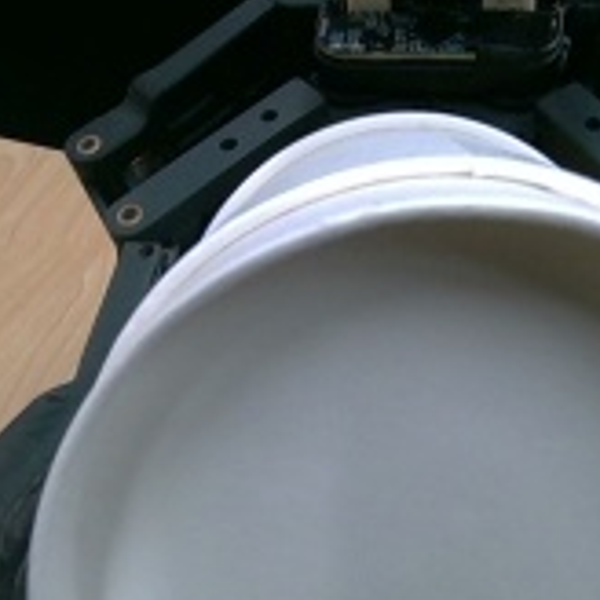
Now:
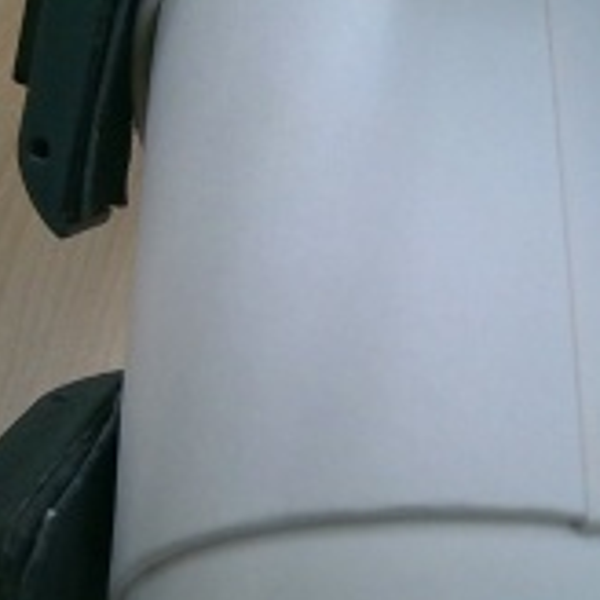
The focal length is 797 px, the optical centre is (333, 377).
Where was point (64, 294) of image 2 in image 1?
hidden
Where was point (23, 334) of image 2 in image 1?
out of view
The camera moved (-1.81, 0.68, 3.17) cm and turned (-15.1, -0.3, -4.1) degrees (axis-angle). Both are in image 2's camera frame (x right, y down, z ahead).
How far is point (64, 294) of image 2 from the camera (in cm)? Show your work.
Same point in image 1: hidden, so can't triangulate
Depth ≈ 25.9 cm
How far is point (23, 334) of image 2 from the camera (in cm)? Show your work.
Same point in image 1: out of view, so can't triangulate
Depth ≈ 24.8 cm
